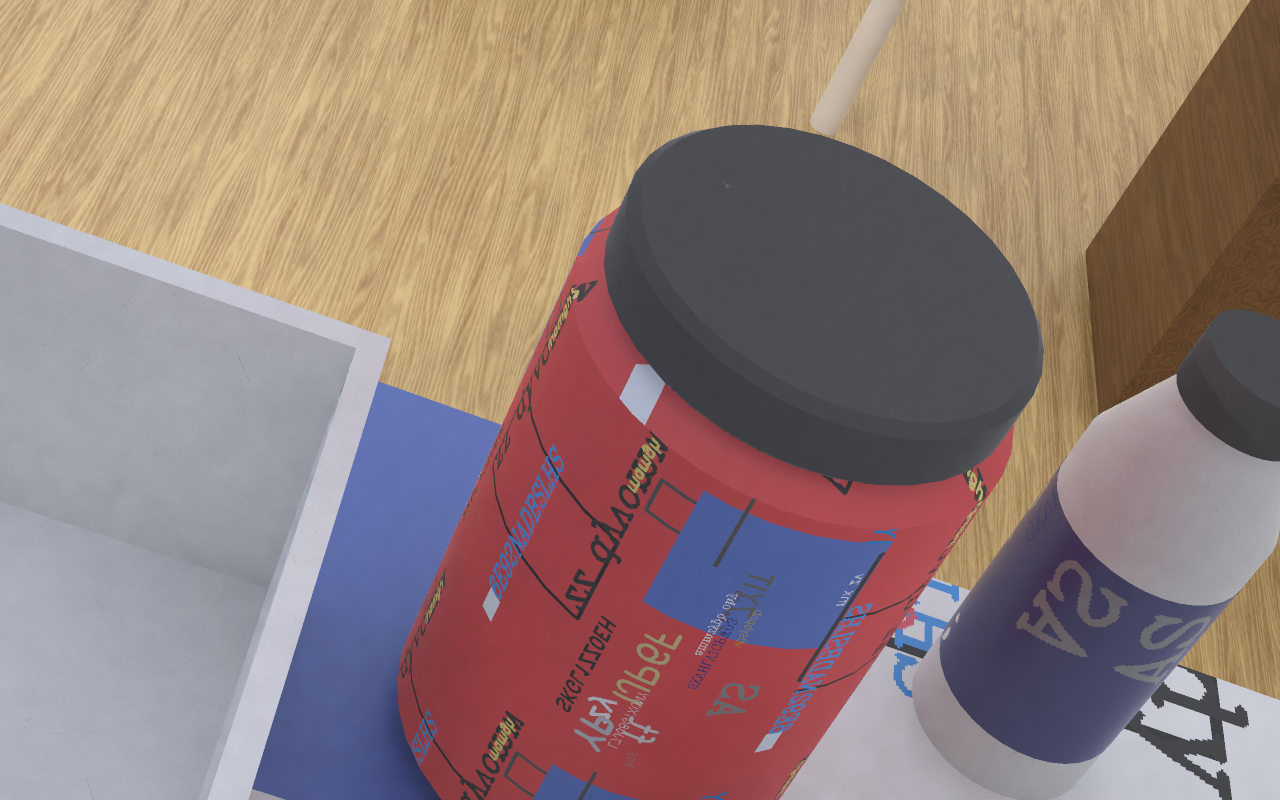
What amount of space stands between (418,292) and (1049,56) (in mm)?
918

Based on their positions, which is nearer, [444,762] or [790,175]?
[790,175]

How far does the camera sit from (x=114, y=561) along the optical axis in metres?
0.42

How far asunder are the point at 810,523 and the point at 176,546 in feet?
0.51

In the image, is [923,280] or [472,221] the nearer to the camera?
[923,280]

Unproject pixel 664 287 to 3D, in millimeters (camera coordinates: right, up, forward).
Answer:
(4, 18, 331)

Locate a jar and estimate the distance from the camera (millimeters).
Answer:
(719, 478), 332 millimeters

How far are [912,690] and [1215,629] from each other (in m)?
1.20

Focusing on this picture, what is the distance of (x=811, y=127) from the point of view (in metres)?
1.92

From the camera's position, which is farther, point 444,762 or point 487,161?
point 487,161

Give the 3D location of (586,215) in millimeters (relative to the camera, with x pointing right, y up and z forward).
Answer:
(-44, 153, 1700)

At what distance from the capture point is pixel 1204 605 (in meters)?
0.43

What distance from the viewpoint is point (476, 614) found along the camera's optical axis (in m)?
0.39

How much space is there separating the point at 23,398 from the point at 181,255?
1114mm

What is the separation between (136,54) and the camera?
5.380ft

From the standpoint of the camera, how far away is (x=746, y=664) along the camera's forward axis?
1.177 ft

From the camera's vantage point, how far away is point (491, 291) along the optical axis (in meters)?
1.59

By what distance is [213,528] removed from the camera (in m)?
0.42
